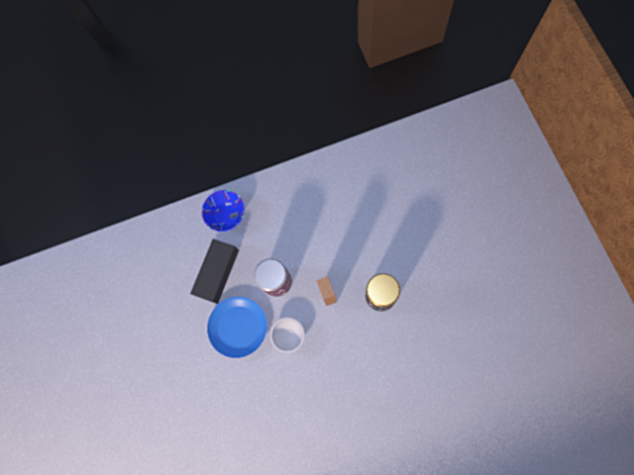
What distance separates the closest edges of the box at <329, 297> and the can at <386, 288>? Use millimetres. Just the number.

68

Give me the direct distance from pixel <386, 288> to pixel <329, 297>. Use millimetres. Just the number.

128

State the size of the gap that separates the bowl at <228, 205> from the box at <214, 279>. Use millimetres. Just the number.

22

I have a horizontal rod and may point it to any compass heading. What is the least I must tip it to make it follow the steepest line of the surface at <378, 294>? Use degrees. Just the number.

0

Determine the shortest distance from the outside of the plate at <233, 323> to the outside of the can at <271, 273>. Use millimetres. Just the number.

33

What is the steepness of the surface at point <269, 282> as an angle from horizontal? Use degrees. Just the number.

0

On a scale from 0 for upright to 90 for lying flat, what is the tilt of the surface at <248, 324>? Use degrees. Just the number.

90

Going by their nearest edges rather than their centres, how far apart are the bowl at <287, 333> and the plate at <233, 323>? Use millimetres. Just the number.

14

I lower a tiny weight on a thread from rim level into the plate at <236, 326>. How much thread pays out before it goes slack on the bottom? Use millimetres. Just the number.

15

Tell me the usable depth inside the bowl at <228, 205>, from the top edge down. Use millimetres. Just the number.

34

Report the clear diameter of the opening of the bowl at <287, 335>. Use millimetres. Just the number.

71

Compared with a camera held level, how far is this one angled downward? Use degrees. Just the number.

75

